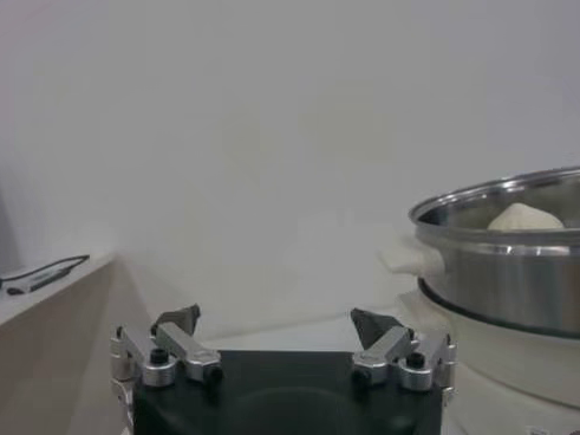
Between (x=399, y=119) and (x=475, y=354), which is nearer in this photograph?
(x=475, y=354)

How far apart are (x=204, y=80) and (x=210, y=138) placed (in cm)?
10.4

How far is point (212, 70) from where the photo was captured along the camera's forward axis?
0.693 metres

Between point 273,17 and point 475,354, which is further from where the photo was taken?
point 273,17

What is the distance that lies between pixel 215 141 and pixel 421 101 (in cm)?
37.0

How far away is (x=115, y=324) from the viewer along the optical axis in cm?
76.0

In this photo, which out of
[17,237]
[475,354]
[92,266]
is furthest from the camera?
[17,237]

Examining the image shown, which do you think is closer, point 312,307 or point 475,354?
point 475,354

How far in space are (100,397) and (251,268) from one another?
1.414ft

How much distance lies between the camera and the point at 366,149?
70.4cm

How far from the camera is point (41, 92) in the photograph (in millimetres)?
705

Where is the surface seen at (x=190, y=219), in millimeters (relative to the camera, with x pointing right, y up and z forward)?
(-190, -3, 728)

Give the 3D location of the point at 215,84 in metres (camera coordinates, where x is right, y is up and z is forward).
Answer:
(-0.136, 0.240, 0.696)

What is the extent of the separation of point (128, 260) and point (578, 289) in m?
0.700

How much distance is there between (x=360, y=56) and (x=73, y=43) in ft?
1.730

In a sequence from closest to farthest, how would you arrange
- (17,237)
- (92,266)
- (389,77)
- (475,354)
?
1. (475,354)
2. (92,266)
3. (389,77)
4. (17,237)

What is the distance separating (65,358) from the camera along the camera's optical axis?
0.773m

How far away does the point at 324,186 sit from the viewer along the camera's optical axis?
0.713m

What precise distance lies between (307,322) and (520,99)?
53.6 cm

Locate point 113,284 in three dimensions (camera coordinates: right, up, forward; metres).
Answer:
(-0.352, -0.133, 0.749)

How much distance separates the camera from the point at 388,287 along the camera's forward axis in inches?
28.79

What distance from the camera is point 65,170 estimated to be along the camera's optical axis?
72.2cm

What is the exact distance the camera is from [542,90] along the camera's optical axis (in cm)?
68.4
